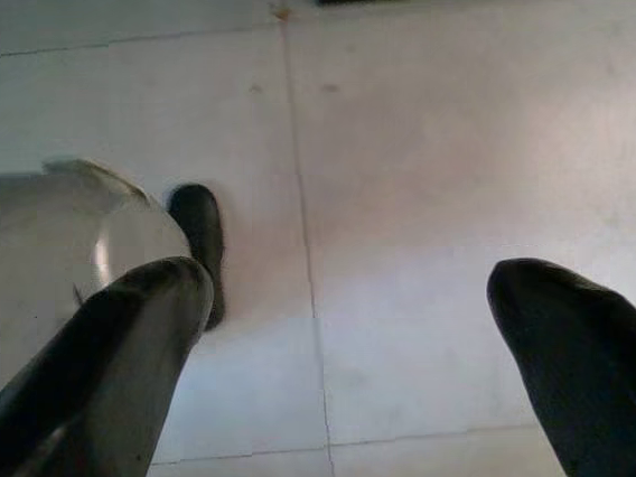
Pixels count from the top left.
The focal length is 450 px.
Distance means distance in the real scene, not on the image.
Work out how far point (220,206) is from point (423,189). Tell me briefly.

Just about 0.284 m.

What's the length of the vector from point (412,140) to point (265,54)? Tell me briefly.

About 0.236 m apart.

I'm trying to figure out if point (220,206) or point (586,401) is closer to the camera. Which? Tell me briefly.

Looks like point (586,401).

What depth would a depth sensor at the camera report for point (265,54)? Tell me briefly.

I'd estimate 0.621 m.

